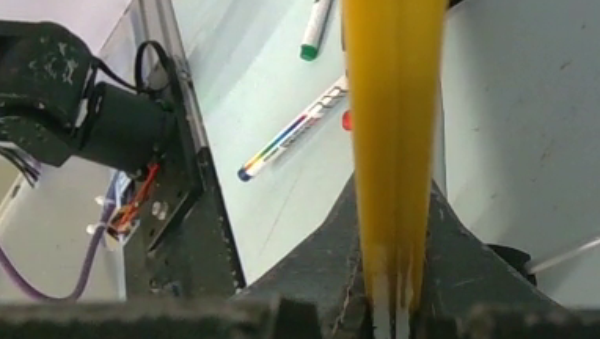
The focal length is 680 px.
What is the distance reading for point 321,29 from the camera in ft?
1.438

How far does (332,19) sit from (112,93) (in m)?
0.195

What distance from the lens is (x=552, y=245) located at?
25.0 centimetres

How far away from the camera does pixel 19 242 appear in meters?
0.858

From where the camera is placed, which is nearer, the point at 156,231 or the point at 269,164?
the point at 269,164

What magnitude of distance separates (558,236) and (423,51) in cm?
21.1

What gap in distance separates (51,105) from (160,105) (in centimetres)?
10.0

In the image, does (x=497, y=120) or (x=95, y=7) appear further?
(x=95, y=7)

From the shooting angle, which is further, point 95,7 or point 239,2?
point 95,7

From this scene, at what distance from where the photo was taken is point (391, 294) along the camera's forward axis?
8.3cm

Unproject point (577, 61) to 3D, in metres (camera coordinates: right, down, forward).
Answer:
(0.114, -0.044, 0.263)

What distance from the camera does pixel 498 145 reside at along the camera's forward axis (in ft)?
0.938

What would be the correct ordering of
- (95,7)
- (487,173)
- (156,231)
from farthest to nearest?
(95,7) > (156,231) > (487,173)

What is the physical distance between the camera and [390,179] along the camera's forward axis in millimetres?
72

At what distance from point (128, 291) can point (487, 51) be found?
354mm

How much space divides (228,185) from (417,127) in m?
0.417

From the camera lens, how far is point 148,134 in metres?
0.550

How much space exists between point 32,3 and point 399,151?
2.719 ft

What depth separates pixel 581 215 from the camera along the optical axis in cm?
24.2

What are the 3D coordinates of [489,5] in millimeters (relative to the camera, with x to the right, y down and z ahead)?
(93, -80, 317)

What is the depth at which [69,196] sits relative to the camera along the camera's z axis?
76.0 cm

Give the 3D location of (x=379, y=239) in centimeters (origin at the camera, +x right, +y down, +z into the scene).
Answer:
(0.9, 0.8, 8.0)

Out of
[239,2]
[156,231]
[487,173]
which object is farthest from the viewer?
[239,2]
